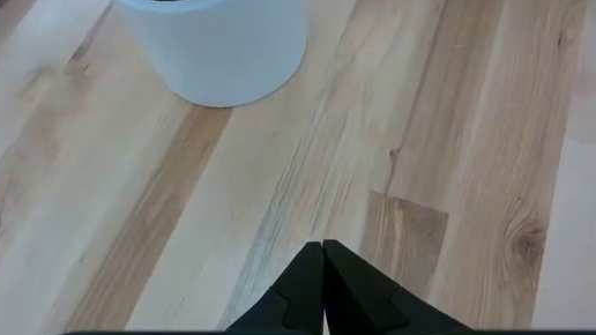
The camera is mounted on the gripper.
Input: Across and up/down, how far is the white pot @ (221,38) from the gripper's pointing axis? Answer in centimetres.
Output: Left: 4.1 centimetres; up: 6.3 centimetres.
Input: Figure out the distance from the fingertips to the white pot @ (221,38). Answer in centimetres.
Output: Approximately 12.1 centimetres.
